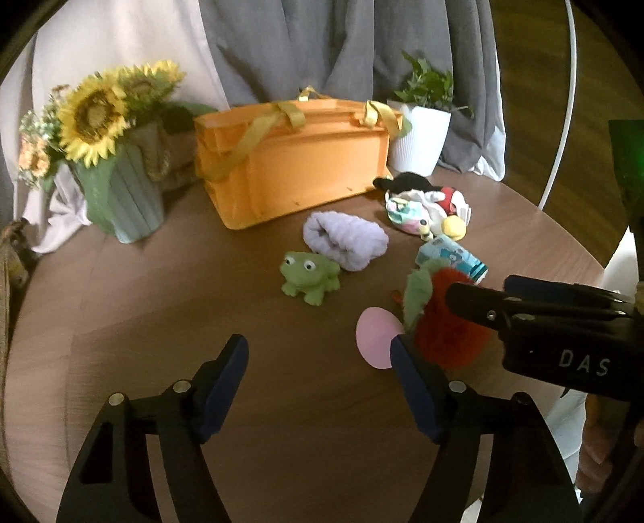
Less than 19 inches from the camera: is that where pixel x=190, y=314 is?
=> yes
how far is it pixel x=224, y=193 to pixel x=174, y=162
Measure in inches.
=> 9.5 inches
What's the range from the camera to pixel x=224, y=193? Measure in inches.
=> 11.0 inches
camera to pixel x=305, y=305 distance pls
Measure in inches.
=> 8.9 inches
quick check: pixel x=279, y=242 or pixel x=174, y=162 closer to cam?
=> pixel x=279, y=242
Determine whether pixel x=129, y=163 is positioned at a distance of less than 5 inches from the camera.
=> no
